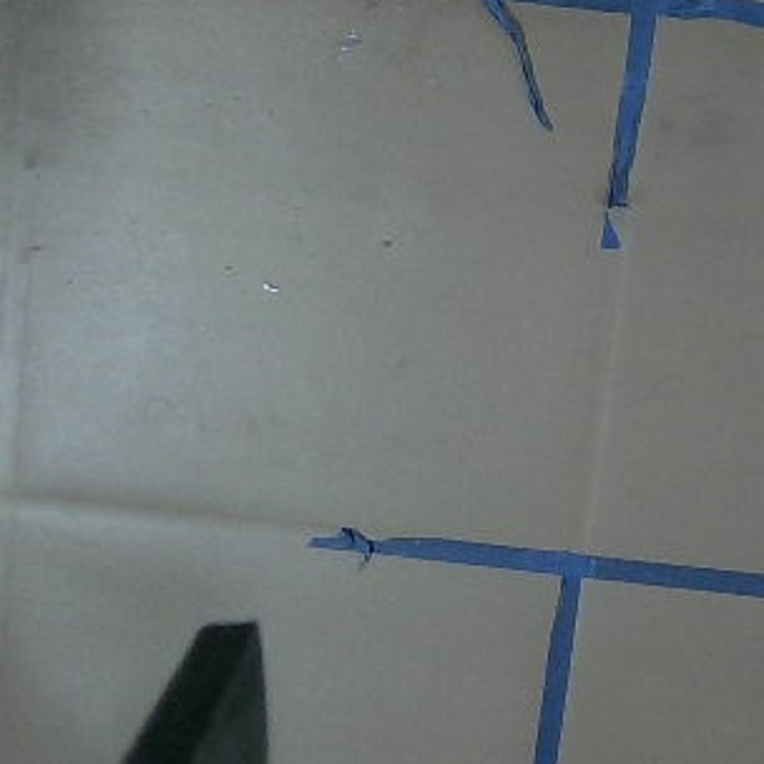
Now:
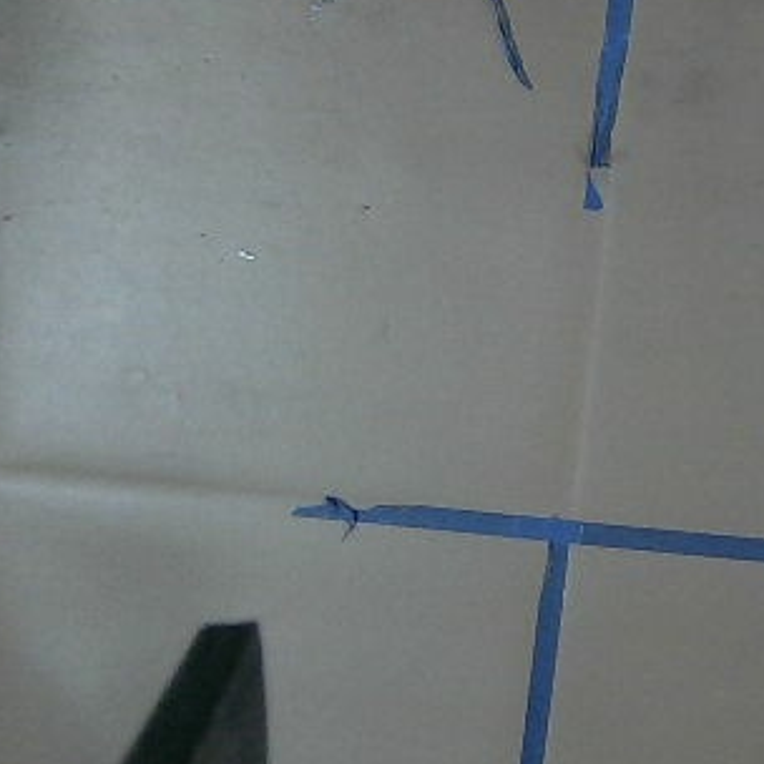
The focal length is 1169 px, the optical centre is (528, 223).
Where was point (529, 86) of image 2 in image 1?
[549, 127]
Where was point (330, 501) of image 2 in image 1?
[346, 532]
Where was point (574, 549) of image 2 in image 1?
[586, 583]
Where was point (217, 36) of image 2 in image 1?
[247, 74]
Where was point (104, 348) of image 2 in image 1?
[127, 377]
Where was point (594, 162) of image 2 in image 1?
[612, 202]
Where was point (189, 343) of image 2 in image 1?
[211, 373]
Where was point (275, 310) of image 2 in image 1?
[296, 342]
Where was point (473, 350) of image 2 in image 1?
[491, 385]
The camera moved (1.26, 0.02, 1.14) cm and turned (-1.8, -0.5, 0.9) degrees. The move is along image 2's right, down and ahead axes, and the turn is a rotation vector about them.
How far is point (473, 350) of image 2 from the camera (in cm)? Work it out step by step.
Match in image 1: (491, 385)
Lens distortion: small
With the camera's turn undone = (491, 385) rotated by (1.8, 0.5, -0.9) degrees = (504, 348)
Shift in x = 504 − 473 = 31 px
Pixels from centre = 504 − 528 = -24 px
Depth = (focal length × move right − pixels from centre × move ahead) / shift = (1169 × 1.26 − (-24) × 1.14) / 31 = (1472.94 − (-27.36)) / 31 = 1500.3 / 31 = 48.4 cm
